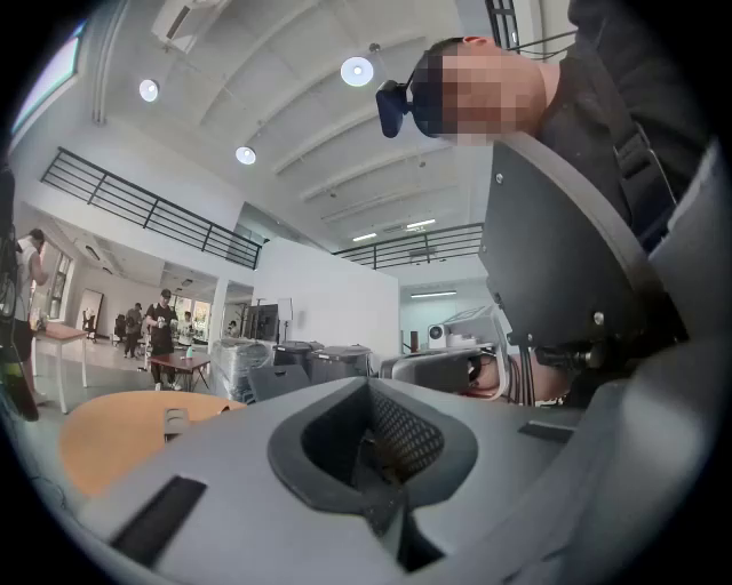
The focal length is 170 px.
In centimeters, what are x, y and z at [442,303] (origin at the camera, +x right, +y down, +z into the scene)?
(232.5, 46.7, 503.0)

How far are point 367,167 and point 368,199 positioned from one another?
5.036ft

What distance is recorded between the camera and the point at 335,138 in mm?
4155

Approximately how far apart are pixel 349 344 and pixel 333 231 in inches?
272.12

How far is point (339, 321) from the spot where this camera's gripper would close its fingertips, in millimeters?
3084

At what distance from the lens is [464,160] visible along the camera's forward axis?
4.08m

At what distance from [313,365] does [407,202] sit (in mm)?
6672

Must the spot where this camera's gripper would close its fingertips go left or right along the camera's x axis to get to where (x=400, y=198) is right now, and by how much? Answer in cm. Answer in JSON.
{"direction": "right", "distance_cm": 133.7}

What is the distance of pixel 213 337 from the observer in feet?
11.82

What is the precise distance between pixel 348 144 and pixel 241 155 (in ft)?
10.11

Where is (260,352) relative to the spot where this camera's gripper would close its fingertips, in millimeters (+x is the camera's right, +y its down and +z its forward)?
(-1185, 663, 1563)

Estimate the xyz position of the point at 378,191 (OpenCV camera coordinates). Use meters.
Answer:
(0.440, -3.661, 5.991)

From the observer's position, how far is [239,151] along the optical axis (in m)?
3.21

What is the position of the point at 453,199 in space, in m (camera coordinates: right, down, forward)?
(3.423, -3.502, 5.921)

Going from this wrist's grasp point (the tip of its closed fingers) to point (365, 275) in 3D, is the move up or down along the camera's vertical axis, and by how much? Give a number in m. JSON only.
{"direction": "up", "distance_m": 0.274}

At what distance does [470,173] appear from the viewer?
14.280 feet

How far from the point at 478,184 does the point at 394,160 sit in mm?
2858

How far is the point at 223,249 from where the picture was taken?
424.2 cm

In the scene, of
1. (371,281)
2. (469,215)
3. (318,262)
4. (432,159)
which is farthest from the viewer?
(469,215)

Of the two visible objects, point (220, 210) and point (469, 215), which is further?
point (469, 215)

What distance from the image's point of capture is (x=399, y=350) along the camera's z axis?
2.53m

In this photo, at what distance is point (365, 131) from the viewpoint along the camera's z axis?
155.14 inches

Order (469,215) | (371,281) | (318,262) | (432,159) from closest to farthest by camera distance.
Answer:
(371,281), (318,262), (432,159), (469,215)

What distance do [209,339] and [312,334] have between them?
309.5 cm

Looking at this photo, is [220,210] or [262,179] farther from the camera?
[262,179]

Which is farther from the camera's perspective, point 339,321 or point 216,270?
point 216,270

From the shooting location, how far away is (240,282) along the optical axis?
446.3 cm
